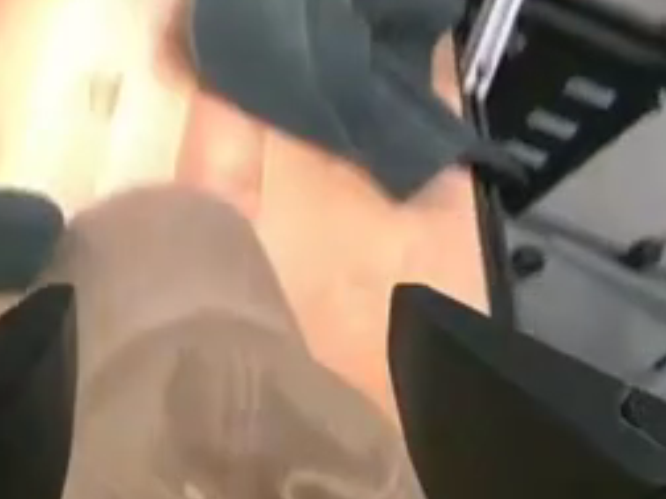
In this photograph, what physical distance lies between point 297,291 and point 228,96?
135 mm

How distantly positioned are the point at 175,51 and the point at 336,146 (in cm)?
11.6

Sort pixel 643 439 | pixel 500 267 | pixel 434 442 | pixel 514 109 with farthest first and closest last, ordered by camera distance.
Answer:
pixel 514 109 → pixel 500 267 → pixel 434 442 → pixel 643 439

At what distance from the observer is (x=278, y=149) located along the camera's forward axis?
1.693 feet

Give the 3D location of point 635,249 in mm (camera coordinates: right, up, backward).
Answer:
(658, 7, -2088)

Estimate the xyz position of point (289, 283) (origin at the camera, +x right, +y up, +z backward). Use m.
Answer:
(-0.025, -0.018, -0.465)

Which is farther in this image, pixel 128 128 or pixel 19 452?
pixel 128 128

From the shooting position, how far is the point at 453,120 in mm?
547

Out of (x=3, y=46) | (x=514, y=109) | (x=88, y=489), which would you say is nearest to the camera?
(x=88, y=489)

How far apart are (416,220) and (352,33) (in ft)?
0.397

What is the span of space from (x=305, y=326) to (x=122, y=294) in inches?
4.83

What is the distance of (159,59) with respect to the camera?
50.7cm

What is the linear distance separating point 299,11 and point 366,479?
30.0cm

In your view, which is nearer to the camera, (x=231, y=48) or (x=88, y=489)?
(x=88, y=489)

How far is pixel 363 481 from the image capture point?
35.4cm

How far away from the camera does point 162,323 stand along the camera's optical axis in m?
0.349

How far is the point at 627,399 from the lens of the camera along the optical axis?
0.261 feet

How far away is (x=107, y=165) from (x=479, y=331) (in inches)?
14.85

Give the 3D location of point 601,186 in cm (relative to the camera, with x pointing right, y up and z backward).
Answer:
(61.3, 15.5, -216.8)

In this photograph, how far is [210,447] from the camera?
328 mm

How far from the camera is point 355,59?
524mm

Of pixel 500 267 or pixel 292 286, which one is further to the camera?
pixel 500 267

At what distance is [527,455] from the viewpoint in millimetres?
80
